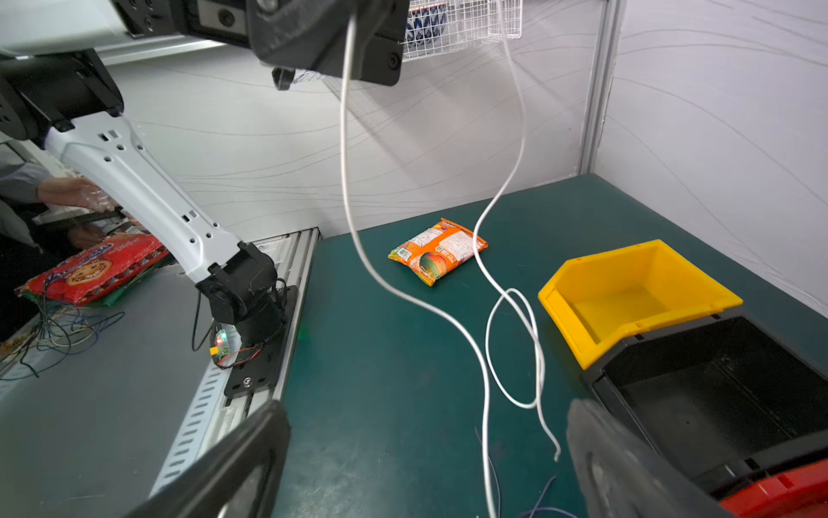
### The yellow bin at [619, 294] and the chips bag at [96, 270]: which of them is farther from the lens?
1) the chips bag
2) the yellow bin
1

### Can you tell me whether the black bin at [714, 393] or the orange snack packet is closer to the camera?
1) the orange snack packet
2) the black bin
2

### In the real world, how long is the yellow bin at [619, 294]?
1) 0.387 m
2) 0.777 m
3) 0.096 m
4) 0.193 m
4

